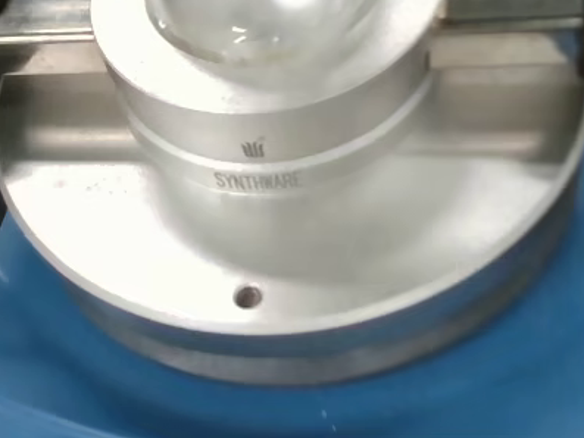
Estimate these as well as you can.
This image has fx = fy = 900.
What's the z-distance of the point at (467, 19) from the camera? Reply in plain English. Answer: Approximately 0.190 metres.
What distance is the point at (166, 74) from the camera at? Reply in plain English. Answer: Estimated at 0.186 metres.
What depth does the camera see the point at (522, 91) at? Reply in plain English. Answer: Depth: 0.208 metres.
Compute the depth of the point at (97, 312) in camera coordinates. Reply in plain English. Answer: 0.205 metres from the camera.
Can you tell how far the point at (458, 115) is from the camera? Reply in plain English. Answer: It's roughly 0.206 metres from the lens.
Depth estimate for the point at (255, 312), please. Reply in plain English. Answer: Estimated at 0.184 metres.
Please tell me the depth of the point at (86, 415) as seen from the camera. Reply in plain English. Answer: 0.208 metres, roughly.
